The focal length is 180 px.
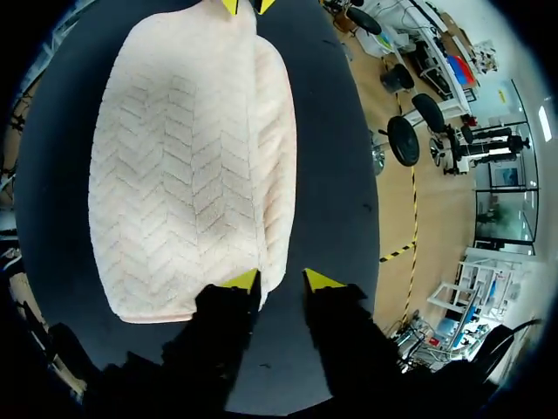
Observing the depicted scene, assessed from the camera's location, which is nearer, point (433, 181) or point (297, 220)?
point (297, 220)

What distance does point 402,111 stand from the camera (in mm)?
1224

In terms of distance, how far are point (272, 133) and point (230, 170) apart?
57mm

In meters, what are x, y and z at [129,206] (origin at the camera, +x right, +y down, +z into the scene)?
(-0.133, -0.001, 0.118)

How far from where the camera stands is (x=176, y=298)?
0.384 feet

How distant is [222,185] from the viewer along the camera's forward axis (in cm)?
16.2

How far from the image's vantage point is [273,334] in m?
0.189

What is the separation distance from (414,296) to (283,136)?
2034 mm

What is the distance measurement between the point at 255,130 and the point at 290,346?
27.0 cm

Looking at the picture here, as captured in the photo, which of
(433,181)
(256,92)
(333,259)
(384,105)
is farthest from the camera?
(433,181)

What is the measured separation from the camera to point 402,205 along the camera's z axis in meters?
1.218

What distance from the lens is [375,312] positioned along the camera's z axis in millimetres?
1165

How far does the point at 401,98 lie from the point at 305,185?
179.9 centimetres

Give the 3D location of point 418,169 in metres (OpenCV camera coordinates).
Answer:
(1.228, -0.342, 1.308)

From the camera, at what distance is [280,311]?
0.630 ft

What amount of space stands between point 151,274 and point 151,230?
0.037m

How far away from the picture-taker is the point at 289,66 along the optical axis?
0.191m

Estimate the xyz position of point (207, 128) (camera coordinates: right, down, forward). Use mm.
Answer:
(-70, -73, 149)

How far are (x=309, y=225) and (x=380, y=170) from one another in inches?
43.13

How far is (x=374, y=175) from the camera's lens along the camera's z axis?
0.235m

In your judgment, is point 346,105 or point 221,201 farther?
point 346,105

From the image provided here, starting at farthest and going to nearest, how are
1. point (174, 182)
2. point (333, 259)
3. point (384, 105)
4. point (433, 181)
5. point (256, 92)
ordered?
1. point (433, 181)
2. point (384, 105)
3. point (333, 259)
4. point (256, 92)
5. point (174, 182)

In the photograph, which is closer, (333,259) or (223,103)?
(223,103)
